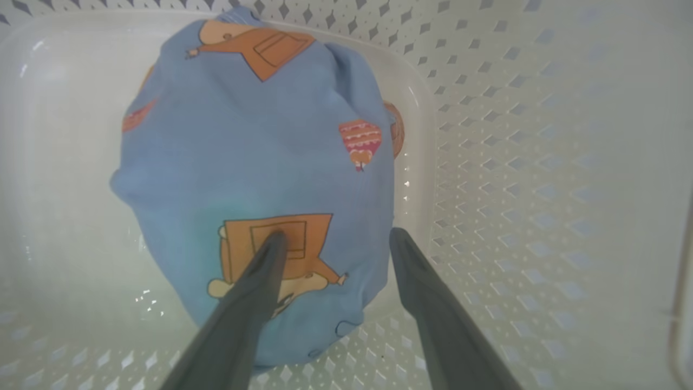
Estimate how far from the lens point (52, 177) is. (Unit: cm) 15.0
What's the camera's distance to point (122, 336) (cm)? 14.8
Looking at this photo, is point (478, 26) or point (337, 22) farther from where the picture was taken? point (337, 22)
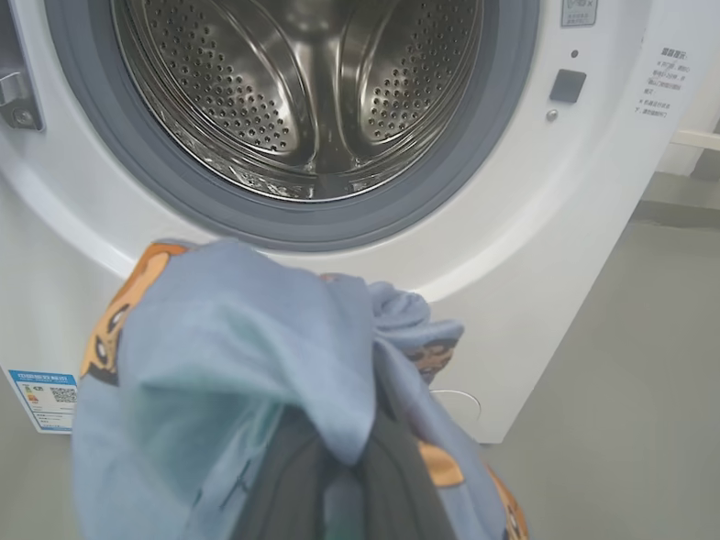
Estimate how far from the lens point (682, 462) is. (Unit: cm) 62.3
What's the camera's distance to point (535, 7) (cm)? 31.3
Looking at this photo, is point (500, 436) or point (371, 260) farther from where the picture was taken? point (500, 436)
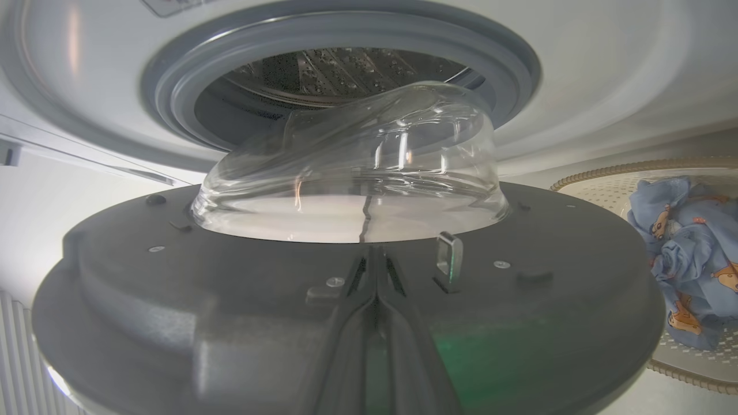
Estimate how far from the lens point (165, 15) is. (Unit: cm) 12.2
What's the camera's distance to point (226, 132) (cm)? 24.2
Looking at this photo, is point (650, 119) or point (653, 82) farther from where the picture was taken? point (650, 119)
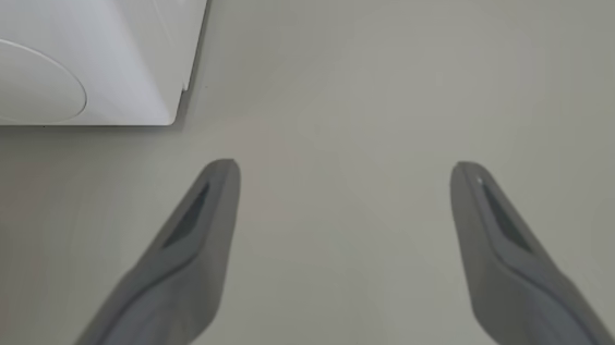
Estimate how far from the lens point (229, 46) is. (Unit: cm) 51.9
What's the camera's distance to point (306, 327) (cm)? 38.1
